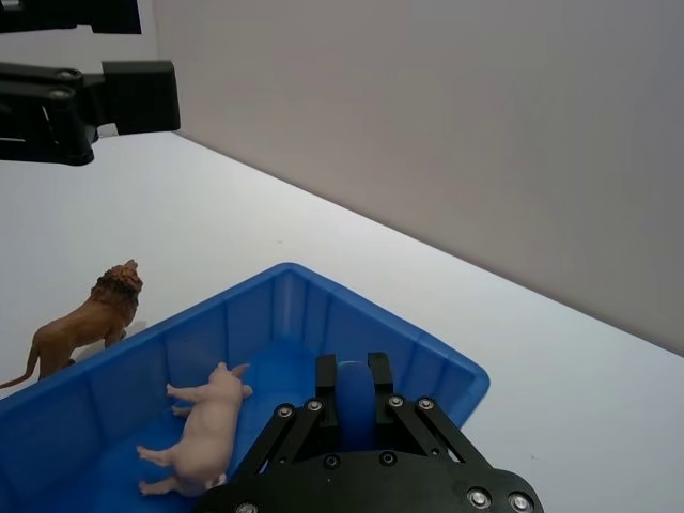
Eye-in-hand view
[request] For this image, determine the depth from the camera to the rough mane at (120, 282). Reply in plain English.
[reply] The range from the camera to the rough mane at (120, 282) is 306 millimeters.
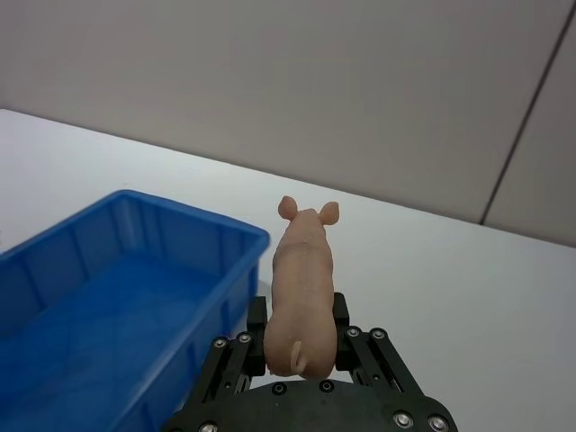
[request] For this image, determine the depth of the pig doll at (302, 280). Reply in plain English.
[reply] The range from the camera to the pig doll at (302, 280) is 156 millimeters.
